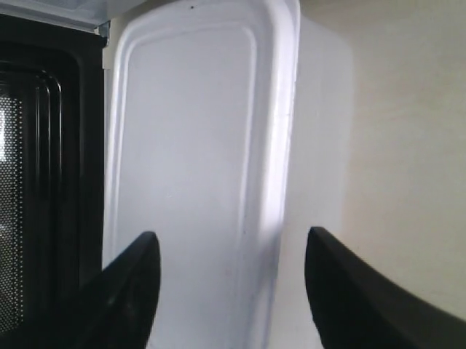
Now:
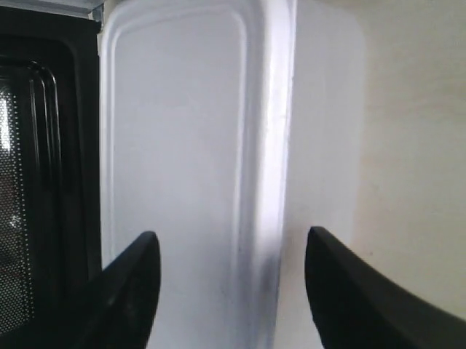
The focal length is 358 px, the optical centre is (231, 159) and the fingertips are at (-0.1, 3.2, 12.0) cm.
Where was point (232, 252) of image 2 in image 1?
[235, 245]
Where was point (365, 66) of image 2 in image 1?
[353, 80]
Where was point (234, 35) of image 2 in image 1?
[244, 47]
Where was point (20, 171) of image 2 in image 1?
[21, 179]
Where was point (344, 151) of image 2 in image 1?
[334, 155]
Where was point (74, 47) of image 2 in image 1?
[80, 59]
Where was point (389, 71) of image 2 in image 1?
[372, 85]
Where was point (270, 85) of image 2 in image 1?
[277, 86]
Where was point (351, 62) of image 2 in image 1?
[341, 76]
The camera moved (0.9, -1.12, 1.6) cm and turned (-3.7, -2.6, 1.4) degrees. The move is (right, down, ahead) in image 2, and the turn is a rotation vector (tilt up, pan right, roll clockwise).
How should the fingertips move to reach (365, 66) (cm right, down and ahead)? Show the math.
In image 1: (353, 80)
Lens distortion: small
With the camera's turn undone = (353, 80) rotated by (3.7, 2.6, -1.4) degrees = (371, 51)
Disparity in y = 51 - 66 = -15 px
Pixels from centre = 51 - 159 = -108 px
Depth = (focal length * move down - pixels from centre * move ahead) / disparity = (358 * (-1.12) - (-108) * 1.6) / (-15) = (-400.96 - (-172.8)) / (-15) = -228.16 / (-15) = 15.2 cm
Right of the camera = (x - centre x) * depth / focal length = (365 - 231) * 15.2 / 358 = 5.7 cm
Down from the camera = (y - centre y) * depth / focal length = (66 - 159) * 15.2 / 358 = -3.9 cm
Offset = (right, down, depth) - fingertips = (5.7, -3.9, 15.2) - (-0.1, 3.2, 12.0) = (5.8, -7.1, 3.2) cm
Between the fingers? no
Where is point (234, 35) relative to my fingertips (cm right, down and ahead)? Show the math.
In image 1: (244, 47)
Lens distortion: small
With the camera's turn undone = (244, 47) rotated by (3.7, 2.6, -1.4) degrees = (258, 20)
Disparity in x = 258 - 234 = 24 px
Pixels from centre = 258 - 231 = 27 px
Depth = (focal length * move right - pixels from centre * move ahead) / disparity = (358 * 0.9 - 27 * 1.6) / 24 = (322.2 - 43.2) / 24 = 279 / 24 = 11.6 cm
Right of the camera = (x - centre x) * depth / focal length = (234 - 231) * 11.6 / 358 = 0.1 cm
Down from the camera = (y - centre y) * depth / focal length = (35 - 159) * 11.6 / 358 = -4.0 cm
Offset = (right, down, depth) - fingertips = (0.1, -4.0, 11.6) - (-0.1, 3.2, 12.0) = (0.2, -7.2, -0.4) cm
Between the fingers? no
